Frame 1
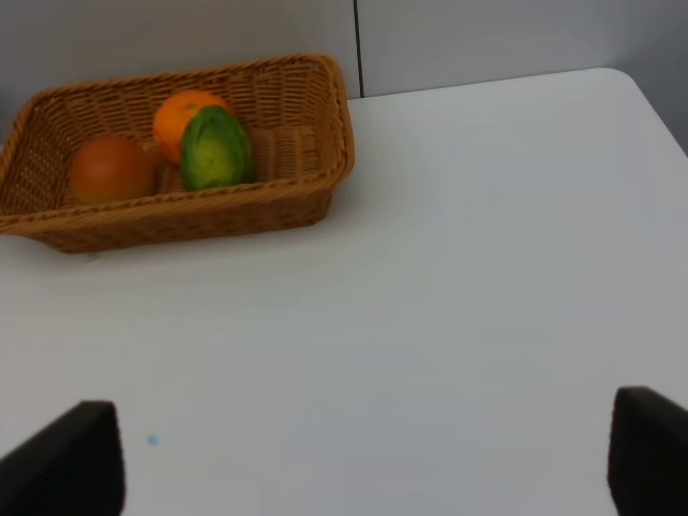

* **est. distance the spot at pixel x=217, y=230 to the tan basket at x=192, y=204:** 5.7cm
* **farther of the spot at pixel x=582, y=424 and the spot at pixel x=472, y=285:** The spot at pixel x=472, y=285
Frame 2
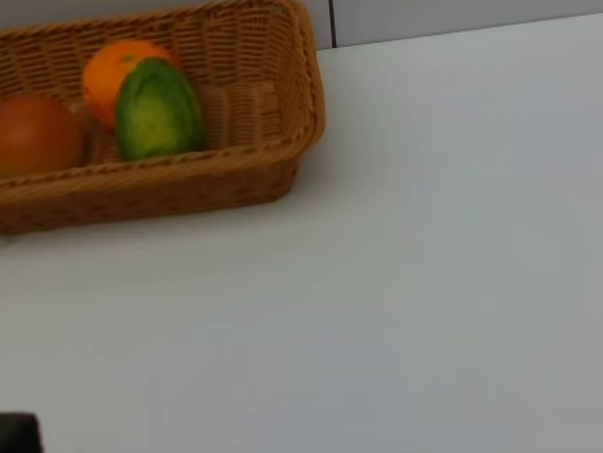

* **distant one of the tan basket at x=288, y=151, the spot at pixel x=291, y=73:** The spot at pixel x=291, y=73
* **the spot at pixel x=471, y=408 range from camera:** 42.3cm
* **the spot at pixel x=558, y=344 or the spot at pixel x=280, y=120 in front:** The spot at pixel x=558, y=344
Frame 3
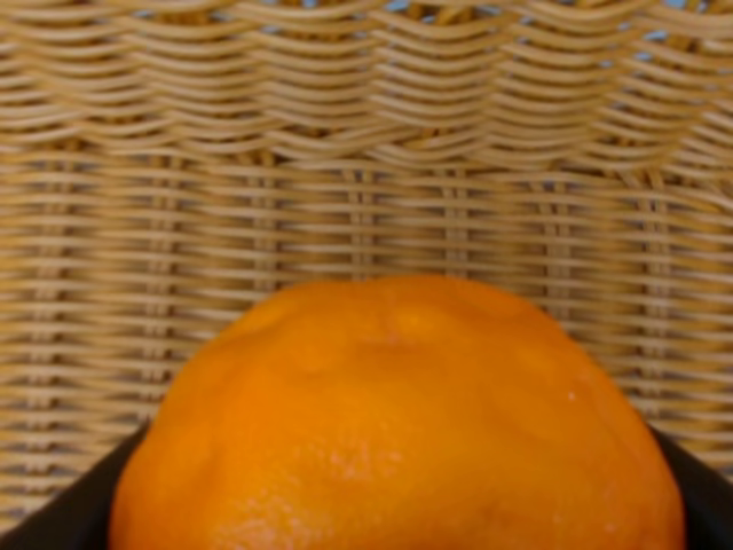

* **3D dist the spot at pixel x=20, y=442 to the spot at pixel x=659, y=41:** 16.9cm
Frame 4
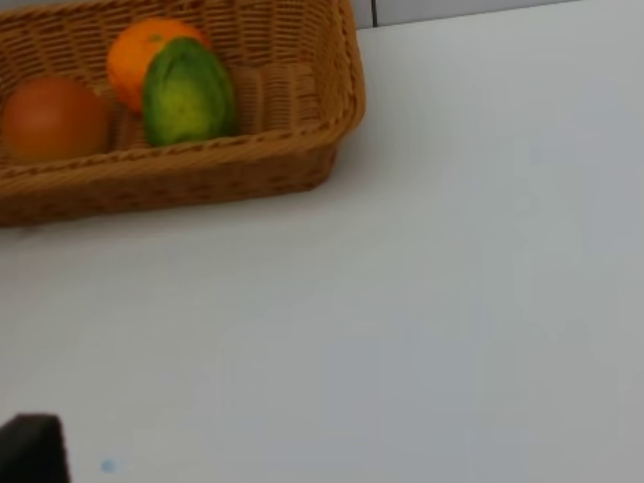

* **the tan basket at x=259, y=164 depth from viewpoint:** 51.8cm
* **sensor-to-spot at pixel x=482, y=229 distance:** 51.4cm
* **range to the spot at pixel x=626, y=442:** 40.3cm
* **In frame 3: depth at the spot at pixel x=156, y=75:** 14.8cm
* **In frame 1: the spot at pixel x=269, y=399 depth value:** 44.1cm
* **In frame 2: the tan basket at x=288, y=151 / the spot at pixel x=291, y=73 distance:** 11.9cm
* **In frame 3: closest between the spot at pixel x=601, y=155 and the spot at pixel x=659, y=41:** The spot at pixel x=659, y=41
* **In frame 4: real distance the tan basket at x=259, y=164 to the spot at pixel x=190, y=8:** 18.1cm
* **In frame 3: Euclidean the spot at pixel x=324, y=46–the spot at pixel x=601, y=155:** 7.5cm
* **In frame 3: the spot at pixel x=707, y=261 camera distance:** 17.6cm
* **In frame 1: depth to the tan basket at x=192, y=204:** 49.3cm
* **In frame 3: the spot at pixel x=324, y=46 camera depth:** 13.9cm
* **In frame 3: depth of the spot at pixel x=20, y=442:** 16.8cm
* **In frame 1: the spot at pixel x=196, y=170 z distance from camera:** 51.8cm
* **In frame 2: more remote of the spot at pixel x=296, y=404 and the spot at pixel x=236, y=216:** The spot at pixel x=236, y=216
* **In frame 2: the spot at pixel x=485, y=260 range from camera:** 49.8cm
